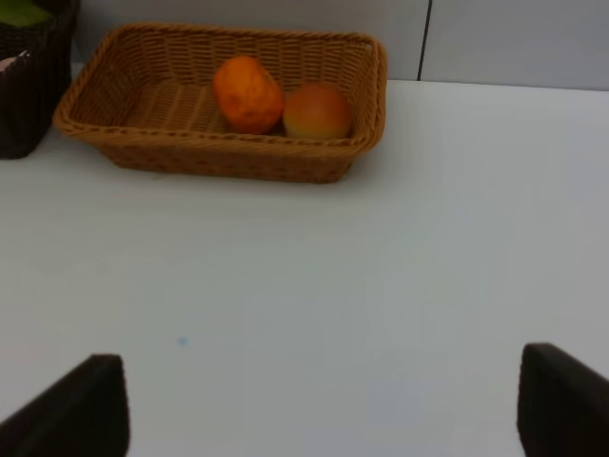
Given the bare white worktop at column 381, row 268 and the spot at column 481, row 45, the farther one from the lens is the spot at column 481, row 45.
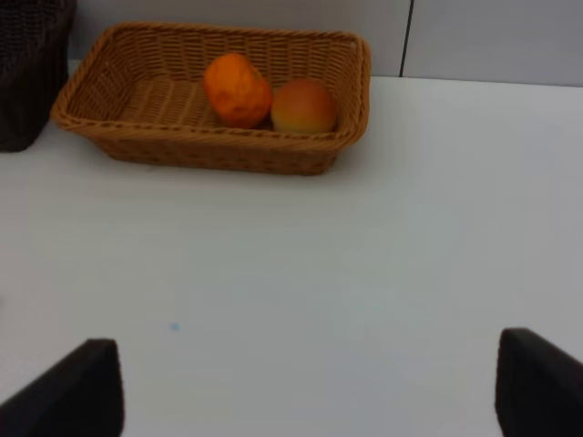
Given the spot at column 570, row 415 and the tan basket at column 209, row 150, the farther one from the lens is the tan basket at column 209, row 150.
